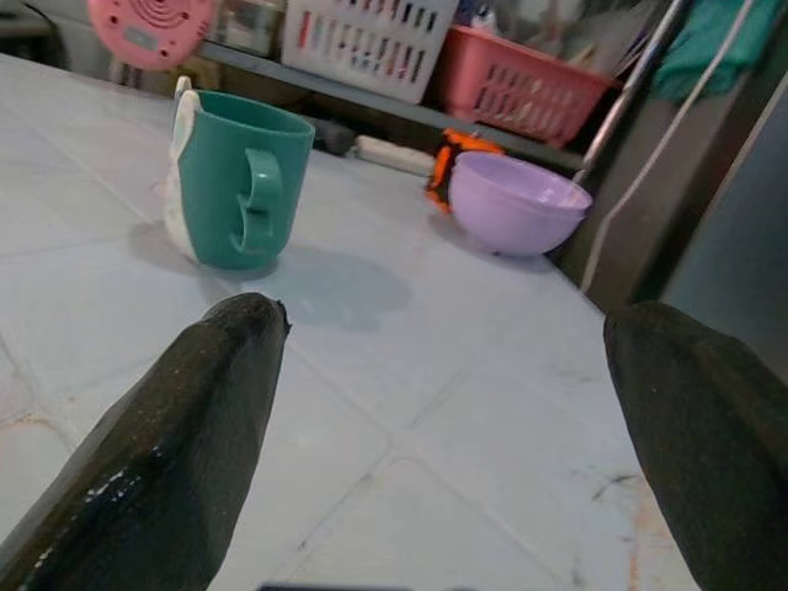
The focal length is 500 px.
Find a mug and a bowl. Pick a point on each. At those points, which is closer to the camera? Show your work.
Mug: pixel (237, 181), depth ~ 27.7 cm
Bowl: pixel (517, 203), depth ~ 46.2 cm
Comparison: 27.7 < 46.2
Closer to the camera: mug
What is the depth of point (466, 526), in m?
0.20
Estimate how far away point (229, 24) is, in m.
0.67
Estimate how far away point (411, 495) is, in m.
0.20
